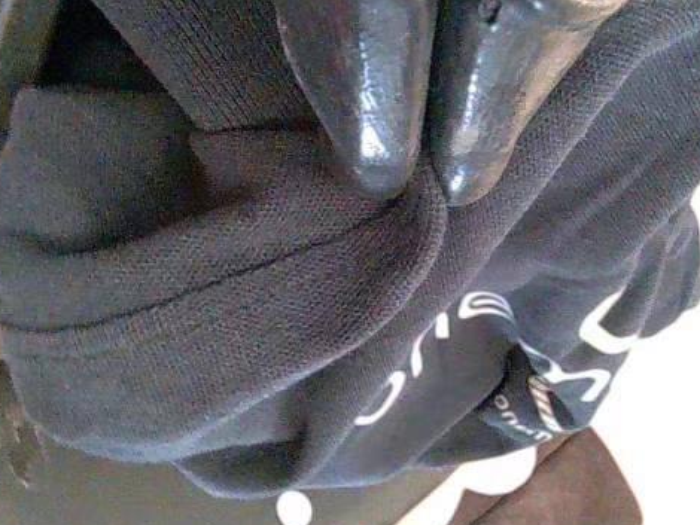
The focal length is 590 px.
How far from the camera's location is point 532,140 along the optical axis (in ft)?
0.313

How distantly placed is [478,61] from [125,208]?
64 mm

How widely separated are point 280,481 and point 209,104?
0.330 feet

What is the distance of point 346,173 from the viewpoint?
0.084m

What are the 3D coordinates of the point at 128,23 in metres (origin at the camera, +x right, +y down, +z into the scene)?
(-0.036, -0.039, 0.094)

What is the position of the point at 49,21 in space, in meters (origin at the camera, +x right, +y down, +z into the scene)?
(-0.050, -0.040, 0.098)

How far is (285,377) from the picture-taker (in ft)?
0.321

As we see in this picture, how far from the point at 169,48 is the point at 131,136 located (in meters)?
0.017

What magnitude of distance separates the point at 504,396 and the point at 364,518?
4.82 inches

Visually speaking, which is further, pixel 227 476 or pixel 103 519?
pixel 103 519

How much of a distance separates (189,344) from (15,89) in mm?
55

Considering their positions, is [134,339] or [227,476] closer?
[134,339]

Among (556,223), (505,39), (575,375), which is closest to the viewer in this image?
(505,39)

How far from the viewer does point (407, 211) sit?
0.092 metres

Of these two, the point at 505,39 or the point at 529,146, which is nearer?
the point at 505,39

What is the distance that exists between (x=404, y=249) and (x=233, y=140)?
3.3cm

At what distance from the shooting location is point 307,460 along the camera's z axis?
0.149 metres

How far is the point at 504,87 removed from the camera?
2.70 inches

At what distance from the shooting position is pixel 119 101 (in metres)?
0.101

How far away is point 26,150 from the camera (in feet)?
0.332

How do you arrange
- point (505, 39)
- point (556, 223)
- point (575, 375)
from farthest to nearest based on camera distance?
1. point (575, 375)
2. point (556, 223)
3. point (505, 39)

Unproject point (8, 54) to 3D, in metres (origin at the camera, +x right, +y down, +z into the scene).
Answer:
(-0.058, -0.035, 0.099)

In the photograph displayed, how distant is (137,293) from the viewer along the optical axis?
0.308ft
